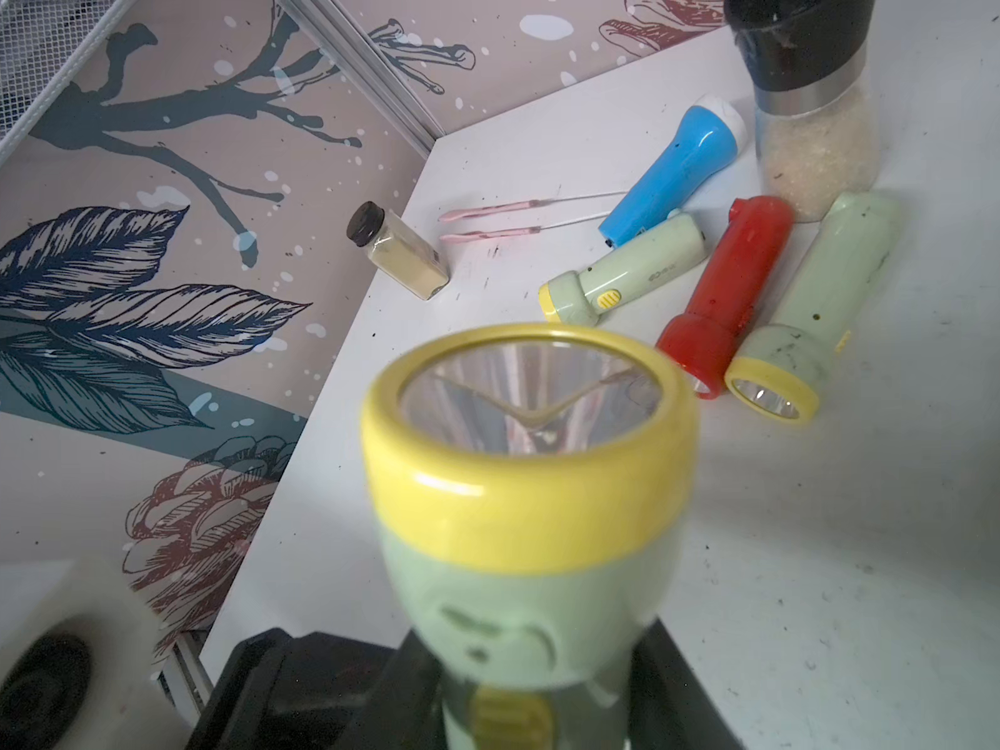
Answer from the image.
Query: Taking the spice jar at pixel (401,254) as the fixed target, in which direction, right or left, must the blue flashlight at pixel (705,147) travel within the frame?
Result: left
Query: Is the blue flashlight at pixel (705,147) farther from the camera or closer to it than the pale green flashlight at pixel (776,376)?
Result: farther
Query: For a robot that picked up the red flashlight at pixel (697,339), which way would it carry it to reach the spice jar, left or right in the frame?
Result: left
